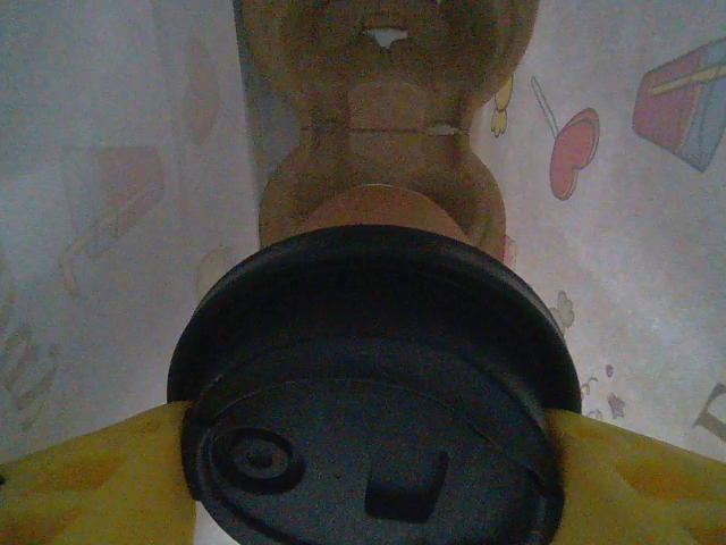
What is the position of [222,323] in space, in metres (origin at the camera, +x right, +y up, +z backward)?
(-0.026, -0.009, -0.082)

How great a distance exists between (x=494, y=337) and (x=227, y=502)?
2.33 inches

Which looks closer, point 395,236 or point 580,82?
point 395,236

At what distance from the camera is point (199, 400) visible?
2.95 inches

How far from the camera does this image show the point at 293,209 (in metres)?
0.186

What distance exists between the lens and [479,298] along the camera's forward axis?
0.079m

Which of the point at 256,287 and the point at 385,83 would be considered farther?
the point at 385,83

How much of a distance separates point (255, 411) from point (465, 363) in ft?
0.115

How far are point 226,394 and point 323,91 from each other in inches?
5.48

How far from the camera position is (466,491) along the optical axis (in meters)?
0.077

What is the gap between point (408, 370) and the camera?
0.067 meters

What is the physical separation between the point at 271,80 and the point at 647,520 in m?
0.172

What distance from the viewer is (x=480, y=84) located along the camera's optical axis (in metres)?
0.183

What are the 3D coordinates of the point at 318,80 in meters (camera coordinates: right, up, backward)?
(-0.018, 0.076, -0.174)

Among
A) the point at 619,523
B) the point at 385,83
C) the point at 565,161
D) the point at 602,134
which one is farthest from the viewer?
the point at 385,83

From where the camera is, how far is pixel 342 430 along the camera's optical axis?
73mm

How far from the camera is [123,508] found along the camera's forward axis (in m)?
0.062

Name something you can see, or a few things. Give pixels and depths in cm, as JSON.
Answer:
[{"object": "held coffee cup", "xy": [374, 376], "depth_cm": 6.7}]
